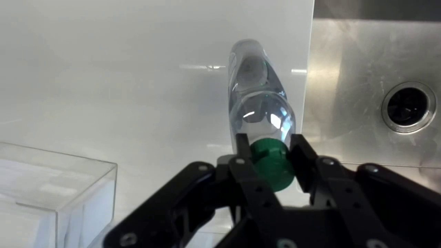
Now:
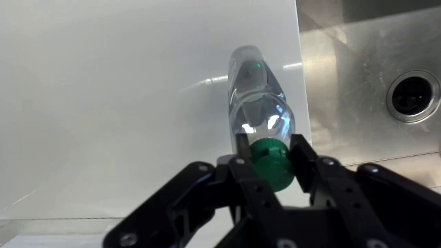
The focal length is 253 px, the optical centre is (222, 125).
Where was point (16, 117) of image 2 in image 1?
[7, 33]
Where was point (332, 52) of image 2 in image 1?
[340, 46]
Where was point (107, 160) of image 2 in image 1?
[93, 97]
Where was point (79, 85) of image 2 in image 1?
[79, 13]
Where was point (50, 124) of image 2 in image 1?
[41, 47]
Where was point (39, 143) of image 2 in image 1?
[26, 65]
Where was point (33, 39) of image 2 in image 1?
out of view
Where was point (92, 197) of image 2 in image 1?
[69, 133]
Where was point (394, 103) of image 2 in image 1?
[389, 111]
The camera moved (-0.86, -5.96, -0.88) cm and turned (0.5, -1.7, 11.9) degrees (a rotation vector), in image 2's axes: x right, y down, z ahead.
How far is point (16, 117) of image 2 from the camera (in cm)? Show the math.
In image 1: (7, 33)
Lens distortion: small
With the camera's turn undone = (7, 33) rotated by (-0.5, 1.7, -11.9) degrees = (6, 82)
Disparity in y = 82 - 117 = -35 px
Pixels from centre = 82 - 125 = -43 px
Depth = (focal length * move down - pixels from centre * move ahead) / disparity = (253 * (-5.96) - (-43) * (-0.88)) / (-35) = (-1507.88 - 37.84) / (-35) = -1545.72 / (-35) = 44.2 cm
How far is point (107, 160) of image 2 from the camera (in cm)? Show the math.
In image 1: (93, 97)
Lens distortion: small
With the camera's turn undone = (93, 97) rotated by (-0.5, 1.7, -11.9) degrees = (100, 126)
Disparity in y = 126 - 160 = -34 px
Pixels from centre = 126 - 125 = 1 px
Depth = (focal length * move down - pixels from centre * move ahead) / disparity = (253 * (-5.96) - 1 * (-0.88)) / (-34) = (-1507.88 - (-0.88)) / (-34) = -1507 / (-34) = 44.3 cm
